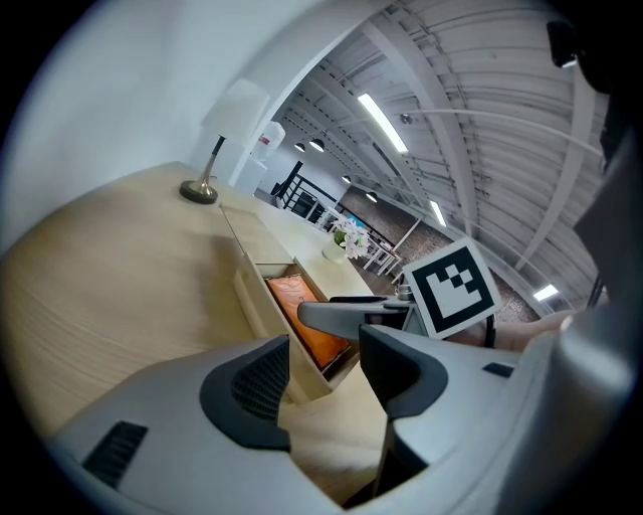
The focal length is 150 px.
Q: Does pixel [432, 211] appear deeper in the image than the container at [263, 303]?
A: Yes.
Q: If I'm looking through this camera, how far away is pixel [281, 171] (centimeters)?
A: 478.4 cm.
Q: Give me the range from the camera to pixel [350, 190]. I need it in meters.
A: 5.259 m.
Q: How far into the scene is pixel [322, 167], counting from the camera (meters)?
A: 4.896 m.
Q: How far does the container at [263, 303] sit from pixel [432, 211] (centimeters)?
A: 544.6 cm.
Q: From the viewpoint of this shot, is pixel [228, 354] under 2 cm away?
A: No.
